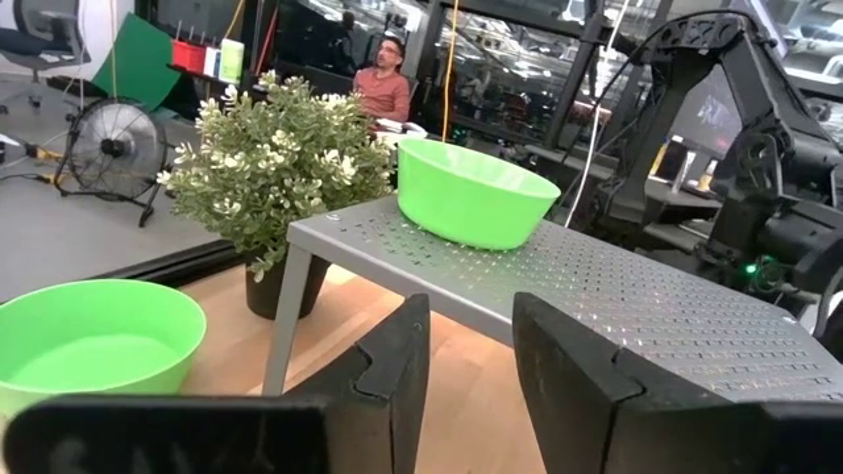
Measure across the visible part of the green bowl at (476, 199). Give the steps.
Actual size ≈ 10.0 cm
Opposite edges: (398, 174), (539, 221)
Size in the image = √((539 − 398)² + (221 − 174)²) = 149 px
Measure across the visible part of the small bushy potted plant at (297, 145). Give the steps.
Actual size ≈ 14.8 cm
Opposite edges: (217, 232), (343, 96)
Size in the image = √((343 − 217)² + (232 − 96)²) = 185 px
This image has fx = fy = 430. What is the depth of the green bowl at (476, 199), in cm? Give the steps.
Depth = focal length × actual size / size in the image = 430 × 10.0 / 149 = 28.9 cm
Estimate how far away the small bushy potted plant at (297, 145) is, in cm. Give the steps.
Depth = focal length × actual size / size in the image = 430 × 14.8 / 185 = 34.4 cm
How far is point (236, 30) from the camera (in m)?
3.31
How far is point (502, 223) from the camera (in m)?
0.27
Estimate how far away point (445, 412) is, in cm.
35.4
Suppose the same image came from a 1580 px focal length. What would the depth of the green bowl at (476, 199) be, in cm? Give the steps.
Depth = focal length × actual size / size in the image = 1580 × 10.0 / 149 = 106.0 cm
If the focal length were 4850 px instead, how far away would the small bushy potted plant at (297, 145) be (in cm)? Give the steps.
Depth = focal length × actual size / size in the image = 4850 × 14.8 / 185 = 388.0 cm
